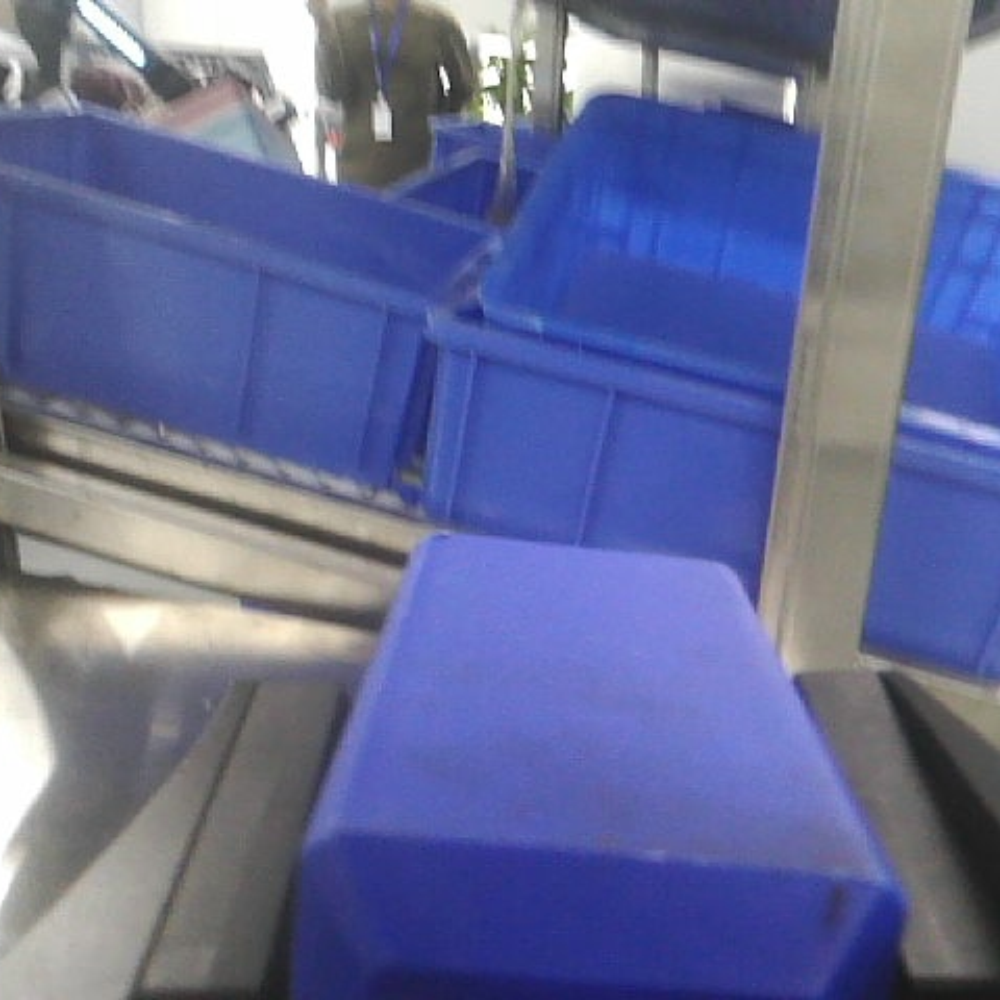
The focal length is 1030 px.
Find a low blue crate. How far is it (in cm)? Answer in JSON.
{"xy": [584, 801], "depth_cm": 7.8}
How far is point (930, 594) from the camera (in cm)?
69.8
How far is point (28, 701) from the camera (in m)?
0.593
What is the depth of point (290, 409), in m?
0.812
